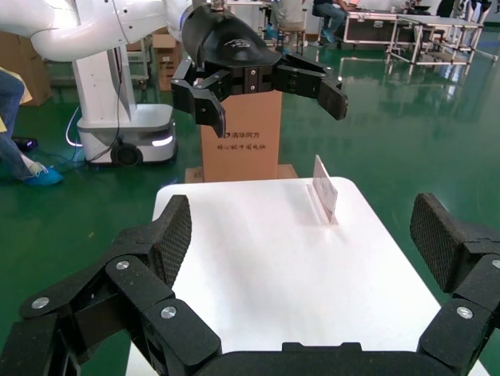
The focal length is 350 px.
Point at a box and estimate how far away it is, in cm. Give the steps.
Position in the image: (240, 156)
Edges: (201, 138), (279, 134)
Span in the image = sqrt((279 - 201)^2 + (138 - 134)^2) = 78 px
Actual span ≈ 34.5 cm
Depth = focal length * actual span / span in the image = 350 * 34.5 / 78 = 154.8 cm
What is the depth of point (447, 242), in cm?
11.8
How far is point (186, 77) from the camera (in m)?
0.31
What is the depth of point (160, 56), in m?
3.02
